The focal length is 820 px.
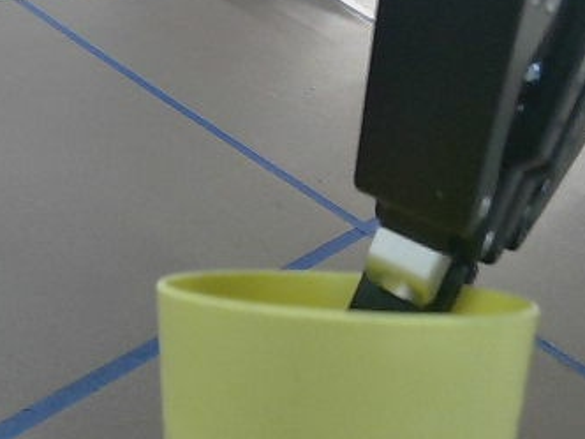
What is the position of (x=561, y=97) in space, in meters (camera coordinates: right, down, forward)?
(0.068, -0.031, 0.203)

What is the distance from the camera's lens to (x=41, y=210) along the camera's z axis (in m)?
0.489

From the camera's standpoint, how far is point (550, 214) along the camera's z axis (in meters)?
0.669

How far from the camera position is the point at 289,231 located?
0.542 meters

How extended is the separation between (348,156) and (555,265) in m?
0.180

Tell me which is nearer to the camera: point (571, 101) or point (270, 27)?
point (571, 101)

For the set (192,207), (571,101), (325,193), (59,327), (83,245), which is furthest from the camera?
(325,193)

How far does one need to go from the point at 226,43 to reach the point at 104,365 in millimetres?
448

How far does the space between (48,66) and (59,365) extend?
32.0 centimetres

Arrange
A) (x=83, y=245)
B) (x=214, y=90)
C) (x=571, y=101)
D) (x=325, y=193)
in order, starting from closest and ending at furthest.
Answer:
(x=571, y=101) < (x=83, y=245) < (x=325, y=193) < (x=214, y=90)

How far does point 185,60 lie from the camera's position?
0.720m

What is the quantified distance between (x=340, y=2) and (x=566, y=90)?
81.6 cm

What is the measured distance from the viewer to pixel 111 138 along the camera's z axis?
577 millimetres

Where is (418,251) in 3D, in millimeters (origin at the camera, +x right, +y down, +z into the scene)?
(33, 8, 217)

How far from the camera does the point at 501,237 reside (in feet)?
0.758

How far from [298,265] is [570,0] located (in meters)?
0.334

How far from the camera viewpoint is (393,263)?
221 mm

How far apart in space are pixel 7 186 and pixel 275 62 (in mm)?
340

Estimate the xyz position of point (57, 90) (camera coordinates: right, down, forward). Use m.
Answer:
(-0.176, -0.096, 0.613)

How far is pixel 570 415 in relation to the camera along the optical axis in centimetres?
46.4

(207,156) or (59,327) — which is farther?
(207,156)

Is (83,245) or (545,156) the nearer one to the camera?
(545,156)

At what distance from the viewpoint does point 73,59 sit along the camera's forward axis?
2.177 feet
